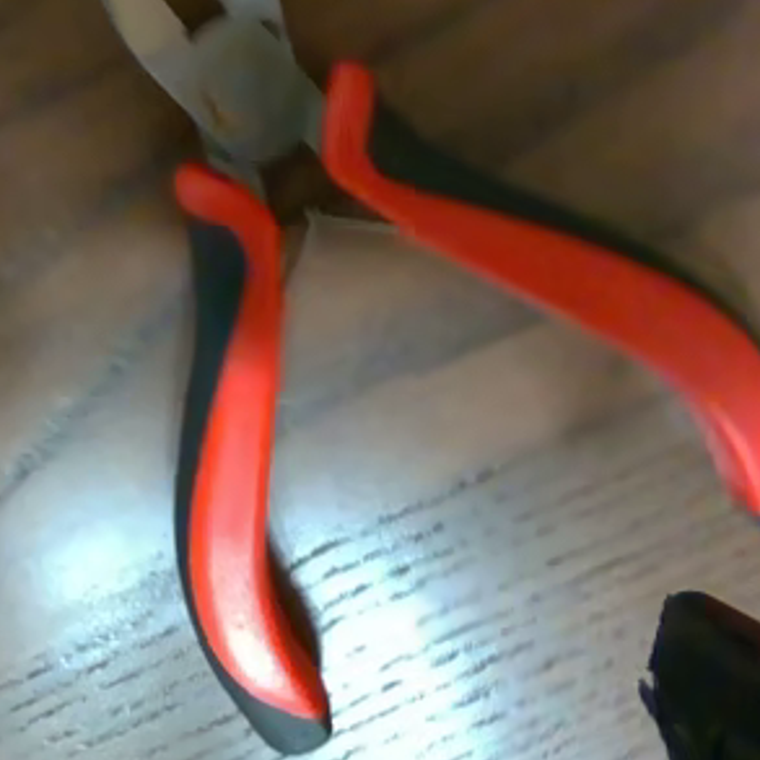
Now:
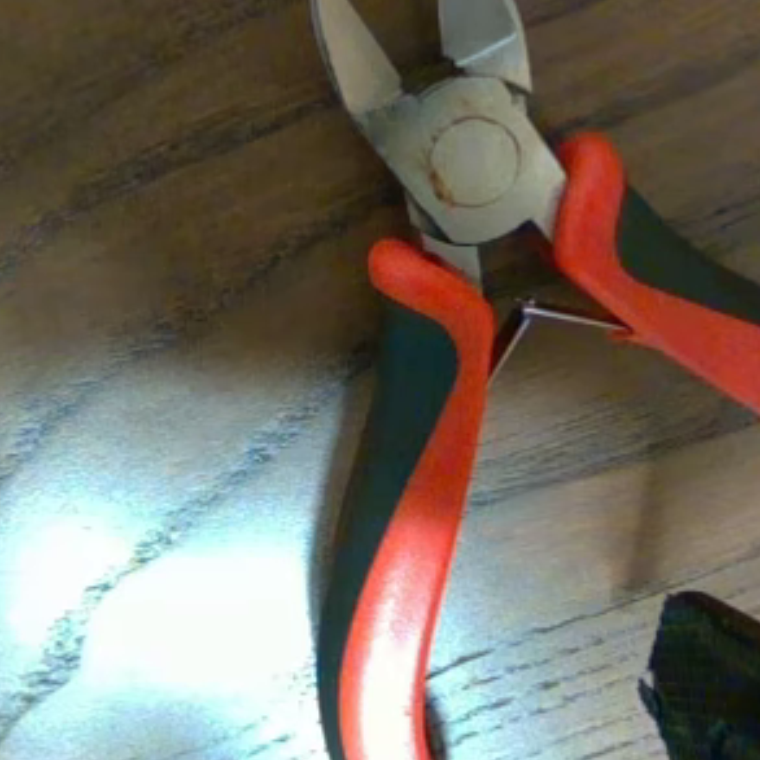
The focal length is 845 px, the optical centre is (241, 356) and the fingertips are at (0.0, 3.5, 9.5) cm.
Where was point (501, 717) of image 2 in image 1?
[362, 603]
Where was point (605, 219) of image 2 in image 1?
[360, 137]
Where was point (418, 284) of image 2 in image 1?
[212, 201]
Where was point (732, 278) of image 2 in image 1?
[495, 185]
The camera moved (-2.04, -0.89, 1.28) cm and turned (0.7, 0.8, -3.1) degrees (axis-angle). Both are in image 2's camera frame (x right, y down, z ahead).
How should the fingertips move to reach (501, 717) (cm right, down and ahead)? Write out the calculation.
Match in image 1: (362, 603)
Lens distortion: small
Corrected for the turn = (362, 603) rotated by (-0.7, -0.8, 3.1) degrees = (337, 620)
Parallax in x = 337 - 501 = -164 px
Pixels from centre = 337 - 241 = 96 px
Depth = (focal length * move right - pixels from centre * move ahead) / parallax = (845 * (-2.04) - 96 * 1.28) / (-164) = (-1723.8 - 122.88) / (-164) = -1846.68 / (-164) = 11.3 cm
Right of the camera = (x - centre x) * depth / focal length = (501 - 241) * 11.3 / 845 = 3.5 cm
Down from the camera = (y - centre y) * depth / focal length = (717 - 356) * 11.3 / 845 = 4.8 cm
Offset = (right, down, depth) - fingertips = (3.5, 4.8, 11.3) - (0.0, 3.5, 9.5) = (3.5, 1.3, 1.8) cm
Between the fingers? no
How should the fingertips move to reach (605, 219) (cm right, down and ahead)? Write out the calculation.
Match in image 1: (360, 137)
Lens distortion: small
Corrected for the turn = (360, 137) rotated by (-0.7, -0.8, 3.1) degrees = (359, 155)
Parallax in x = 359 - 605 = -246 px
Pixels from centre = 359 - 241 = 118 px
Depth = (focal length * move right - pixels from centre * move ahead) / parallax = (845 * (-2.04) - 118 * 1.28) / (-246) = (-1723.8 - 151.04) / (-246) = -1874.84 / (-246) = 7.6 cm
Right of the camera = (x - centre x) * depth / focal length = (605 - 241) * 7.6 / 845 = 3.3 cm
Down from the camera = (y - centre y) * depth / focal length = (219 - 356) * 7.6 / 845 = -1.2 cm
Offset = (right, down, depth) - fingertips = (3.3, -1.2, 7.6) - (0.0, 3.5, 9.5) = (3.3, -4.7, -1.9) cm
Between the fingers? no
